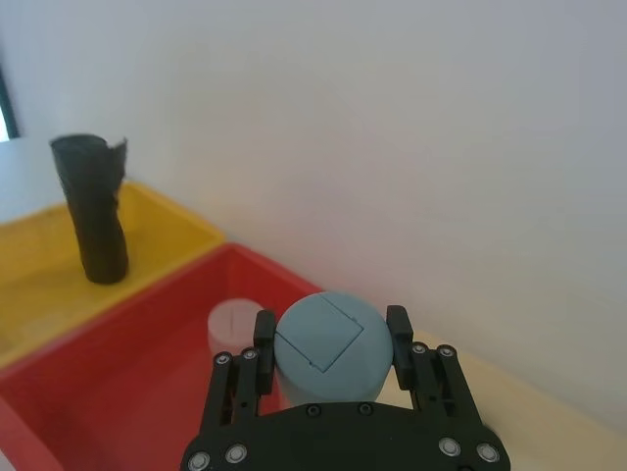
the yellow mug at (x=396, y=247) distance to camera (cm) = Not found.
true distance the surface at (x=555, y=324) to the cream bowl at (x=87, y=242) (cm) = Cream bowl not found.
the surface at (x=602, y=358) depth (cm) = 33.9
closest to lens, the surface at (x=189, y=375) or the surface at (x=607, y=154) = surface at (x=607, y=154)
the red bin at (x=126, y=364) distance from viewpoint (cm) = 35.1
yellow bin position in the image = (x=167, y=231)
